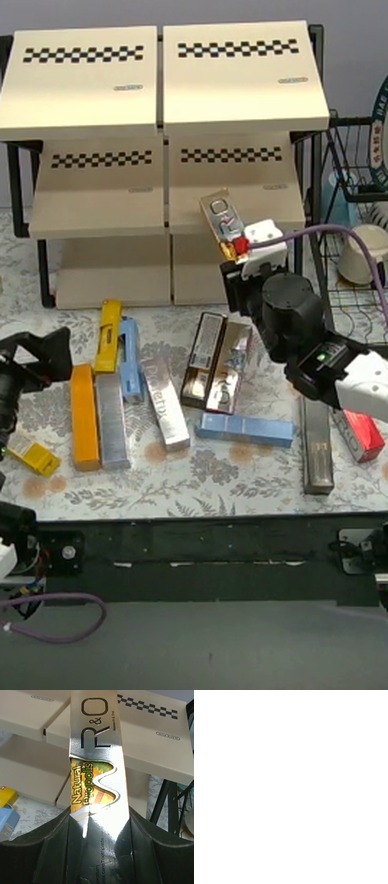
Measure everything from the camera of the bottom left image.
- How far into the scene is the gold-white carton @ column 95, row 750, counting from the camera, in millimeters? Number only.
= 133
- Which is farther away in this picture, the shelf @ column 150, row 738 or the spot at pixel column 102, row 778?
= shelf @ column 150, row 738
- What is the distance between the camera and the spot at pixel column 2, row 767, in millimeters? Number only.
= 439
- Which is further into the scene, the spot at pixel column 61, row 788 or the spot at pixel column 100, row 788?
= spot at pixel column 61, row 788
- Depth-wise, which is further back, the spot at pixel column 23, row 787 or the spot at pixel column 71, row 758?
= spot at pixel column 23, row 787
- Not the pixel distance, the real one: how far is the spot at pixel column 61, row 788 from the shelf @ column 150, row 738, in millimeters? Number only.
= 260
